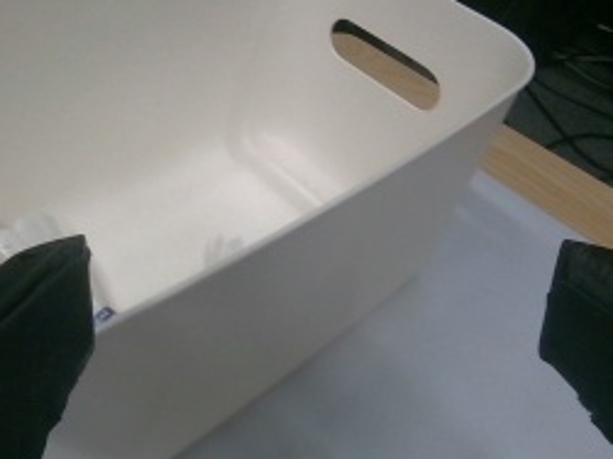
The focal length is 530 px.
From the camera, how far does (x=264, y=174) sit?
0.375 m

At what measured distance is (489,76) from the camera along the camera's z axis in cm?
26.1

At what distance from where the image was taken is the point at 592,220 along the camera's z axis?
42.4 cm

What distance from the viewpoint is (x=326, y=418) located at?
269mm

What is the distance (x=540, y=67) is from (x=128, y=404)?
1904mm

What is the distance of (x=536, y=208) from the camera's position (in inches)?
15.50

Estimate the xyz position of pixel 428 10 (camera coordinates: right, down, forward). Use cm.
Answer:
(6.1, -11.0, 27.5)

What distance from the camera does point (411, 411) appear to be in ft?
0.912

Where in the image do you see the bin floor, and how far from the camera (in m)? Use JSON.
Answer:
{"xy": [169, 238], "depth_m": 0.327}

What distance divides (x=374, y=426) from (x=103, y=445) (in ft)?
0.458

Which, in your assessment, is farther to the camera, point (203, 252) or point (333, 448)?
point (203, 252)

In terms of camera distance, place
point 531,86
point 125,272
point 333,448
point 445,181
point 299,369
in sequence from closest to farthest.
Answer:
1. point 445,181
2. point 333,448
3. point 299,369
4. point 125,272
5. point 531,86

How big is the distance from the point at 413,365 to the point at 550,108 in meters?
1.559

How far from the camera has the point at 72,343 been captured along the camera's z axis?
78mm

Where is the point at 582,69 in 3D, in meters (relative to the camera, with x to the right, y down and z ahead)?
(0.893, -0.521, 1.806)

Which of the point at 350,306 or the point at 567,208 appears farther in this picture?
the point at 567,208

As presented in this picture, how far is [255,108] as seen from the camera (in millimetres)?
377

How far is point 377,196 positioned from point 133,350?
93 mm
